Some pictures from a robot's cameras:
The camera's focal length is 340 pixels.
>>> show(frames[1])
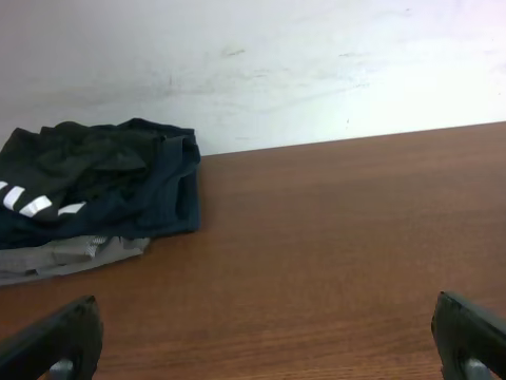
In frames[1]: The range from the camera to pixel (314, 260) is 35.8 cm.
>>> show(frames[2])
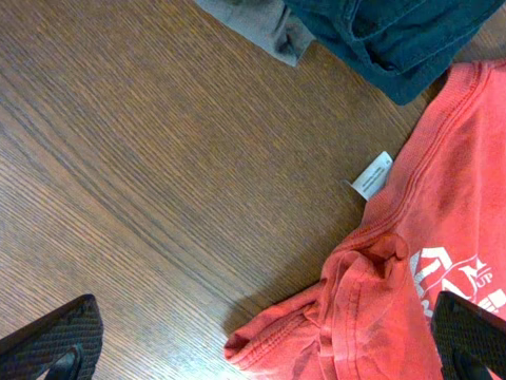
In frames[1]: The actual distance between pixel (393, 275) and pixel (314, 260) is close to 7.9 cm.
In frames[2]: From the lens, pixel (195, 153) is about 20.9 cm away.
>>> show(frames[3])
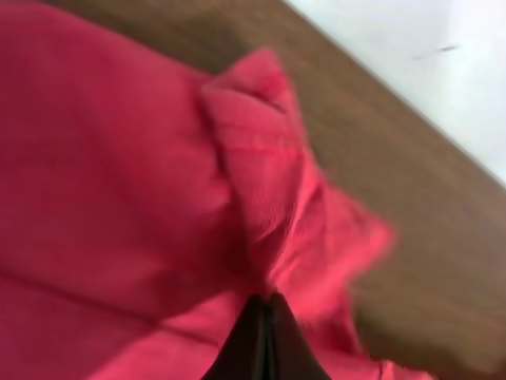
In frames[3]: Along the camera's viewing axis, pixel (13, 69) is 9.2 cm out.
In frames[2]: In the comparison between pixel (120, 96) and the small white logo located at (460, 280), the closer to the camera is pixel (120, 96).
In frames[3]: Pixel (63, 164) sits 9.6 cm from the camera.
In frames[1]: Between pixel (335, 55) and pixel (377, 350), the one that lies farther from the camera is pixel (335, 55).
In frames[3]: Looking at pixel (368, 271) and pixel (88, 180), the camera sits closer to pixel (88, 180).
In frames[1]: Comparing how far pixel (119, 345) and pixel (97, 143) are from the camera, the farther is pixel (97, 143).
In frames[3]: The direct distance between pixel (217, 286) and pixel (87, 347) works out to 4.0 cm.
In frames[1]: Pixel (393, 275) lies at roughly 32.4 cm from the camera.
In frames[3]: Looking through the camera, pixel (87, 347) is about 9.5 cm away.
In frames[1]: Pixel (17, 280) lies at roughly 39.8 cm from the camera.
